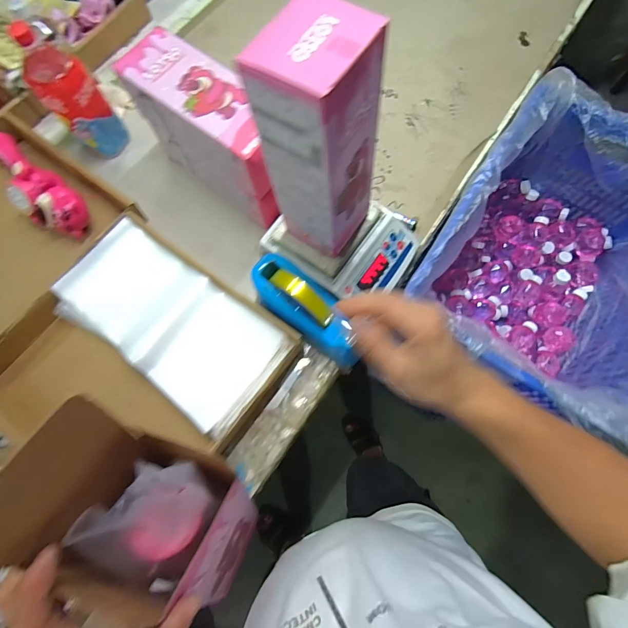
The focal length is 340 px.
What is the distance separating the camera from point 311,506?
3.710 feet

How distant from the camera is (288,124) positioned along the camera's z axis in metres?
0.327

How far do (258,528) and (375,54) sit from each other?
48.50 inches

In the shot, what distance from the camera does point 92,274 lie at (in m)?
0.576

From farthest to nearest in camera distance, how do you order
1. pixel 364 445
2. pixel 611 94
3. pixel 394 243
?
pixel 611 94
pixel 364 445
pixel 394 243

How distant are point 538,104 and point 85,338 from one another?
0.851 m

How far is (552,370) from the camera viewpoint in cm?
65.5

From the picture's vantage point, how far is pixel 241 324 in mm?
565

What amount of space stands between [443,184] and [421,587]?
0.629 meters

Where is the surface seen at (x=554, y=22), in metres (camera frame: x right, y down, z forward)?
(0.539, -0.652, 0.768)

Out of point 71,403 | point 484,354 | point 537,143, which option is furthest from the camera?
point 537,143

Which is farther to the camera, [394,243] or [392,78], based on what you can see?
[392,78]

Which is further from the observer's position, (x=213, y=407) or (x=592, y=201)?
(x=592, y=201)

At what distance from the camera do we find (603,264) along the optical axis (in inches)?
29.37

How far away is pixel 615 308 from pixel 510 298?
0.585 ft

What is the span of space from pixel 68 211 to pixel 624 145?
0.947 metres

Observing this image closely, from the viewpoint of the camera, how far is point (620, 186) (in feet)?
2.163

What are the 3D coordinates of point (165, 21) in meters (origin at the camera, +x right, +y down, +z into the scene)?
(-0.338, -0.668, 0.784)

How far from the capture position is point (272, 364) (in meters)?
0.538

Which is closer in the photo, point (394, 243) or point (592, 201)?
point (394, 243)

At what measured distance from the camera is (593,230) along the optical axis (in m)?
0.723

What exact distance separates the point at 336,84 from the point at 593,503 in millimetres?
382

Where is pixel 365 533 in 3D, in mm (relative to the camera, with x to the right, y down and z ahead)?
(52, 224, 350)
